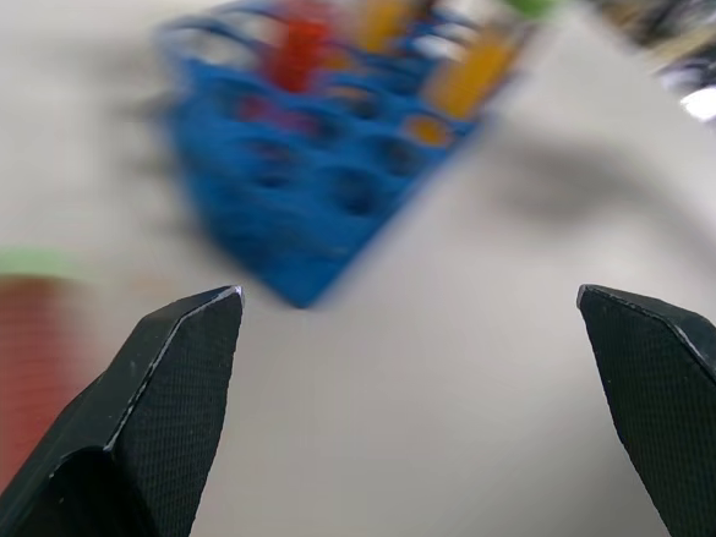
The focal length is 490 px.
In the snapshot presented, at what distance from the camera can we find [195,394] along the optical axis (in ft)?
0.252

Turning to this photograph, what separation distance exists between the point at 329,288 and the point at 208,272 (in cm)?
5.4

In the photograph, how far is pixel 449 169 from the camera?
12.33 inches

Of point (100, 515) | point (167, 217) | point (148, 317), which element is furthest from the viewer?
point (167, 217)

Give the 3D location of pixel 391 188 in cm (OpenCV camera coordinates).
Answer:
(1.5, -3.6, 21.9)

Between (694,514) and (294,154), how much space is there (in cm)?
18.6

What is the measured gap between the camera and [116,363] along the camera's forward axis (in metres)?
0.067

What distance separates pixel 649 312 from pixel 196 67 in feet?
0.688

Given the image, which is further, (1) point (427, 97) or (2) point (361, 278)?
(1) point (427, 97)

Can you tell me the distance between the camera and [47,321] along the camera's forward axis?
0.542 feet

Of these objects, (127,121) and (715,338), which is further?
(127,121)

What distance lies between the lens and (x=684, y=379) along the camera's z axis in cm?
6.8

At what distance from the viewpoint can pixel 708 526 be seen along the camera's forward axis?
64 millimetres

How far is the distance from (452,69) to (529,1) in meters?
0.057

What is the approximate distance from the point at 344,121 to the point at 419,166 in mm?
43

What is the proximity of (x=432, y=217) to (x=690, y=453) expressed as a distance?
0.221m

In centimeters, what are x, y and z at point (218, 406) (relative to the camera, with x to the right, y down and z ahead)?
(-2.5, 2.5, 8.6)

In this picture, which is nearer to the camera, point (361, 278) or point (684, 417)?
point (684, 417)

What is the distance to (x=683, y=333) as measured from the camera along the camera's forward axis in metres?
0.070

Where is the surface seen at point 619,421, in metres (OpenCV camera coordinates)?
(0.048, 0.028, 0.087)

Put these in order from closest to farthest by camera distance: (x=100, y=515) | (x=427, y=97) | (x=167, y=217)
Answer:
1. (x=100, y=515)
2. (x=167, y=217)
3. (x=427, y=97)

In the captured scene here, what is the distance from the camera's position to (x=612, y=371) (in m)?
0.089

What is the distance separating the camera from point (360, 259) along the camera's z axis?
24.2cm
